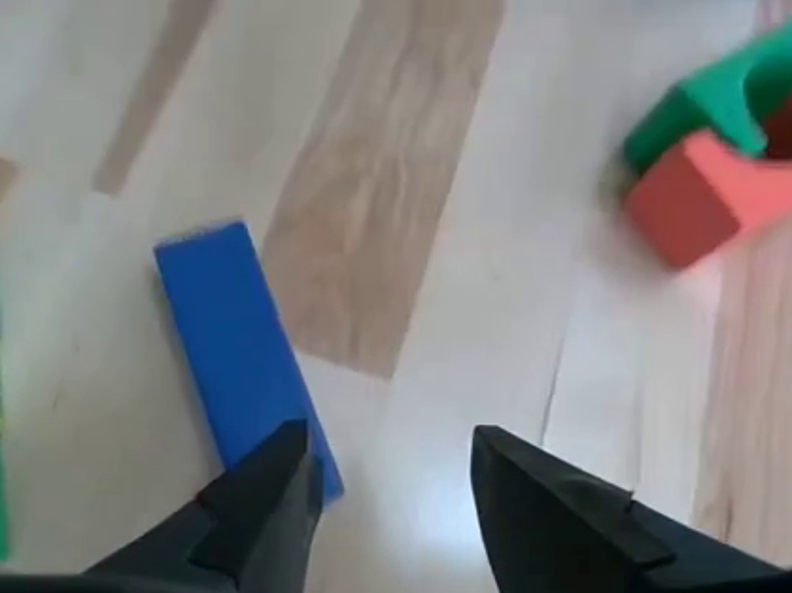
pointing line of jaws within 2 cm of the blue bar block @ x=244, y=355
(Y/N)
N
